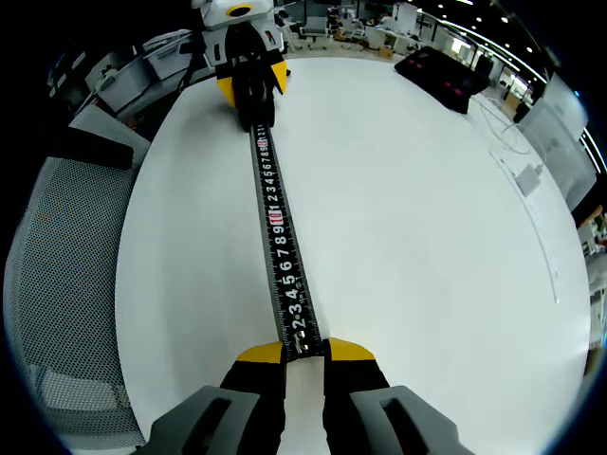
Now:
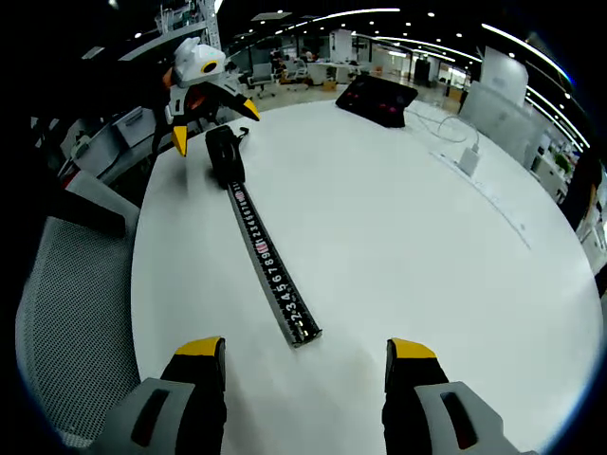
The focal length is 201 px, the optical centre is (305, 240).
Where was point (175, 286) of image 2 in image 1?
[166, 241]
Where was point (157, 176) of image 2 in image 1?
[179, 110]
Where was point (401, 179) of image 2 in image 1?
[457, 172]
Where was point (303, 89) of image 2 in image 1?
[356, 50]
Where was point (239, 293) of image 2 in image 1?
[234, 266]
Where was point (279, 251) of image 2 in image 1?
[296, 227]
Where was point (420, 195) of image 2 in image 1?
[474, 198]
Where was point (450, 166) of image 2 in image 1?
[507, 175]
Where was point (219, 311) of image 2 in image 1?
[207, 283]
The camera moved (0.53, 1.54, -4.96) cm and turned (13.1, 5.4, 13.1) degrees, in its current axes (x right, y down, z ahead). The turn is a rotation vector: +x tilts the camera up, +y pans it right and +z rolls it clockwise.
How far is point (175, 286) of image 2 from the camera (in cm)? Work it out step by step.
Same point in image 1: (166, 241)
Lens distortion: too large to triangulate
Depth ≈ 19.4 cm
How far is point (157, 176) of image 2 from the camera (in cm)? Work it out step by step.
Same point in image 1: (179, 110)
Lens distortion: too large to triangulate
Depth ≈ 37.1 cm
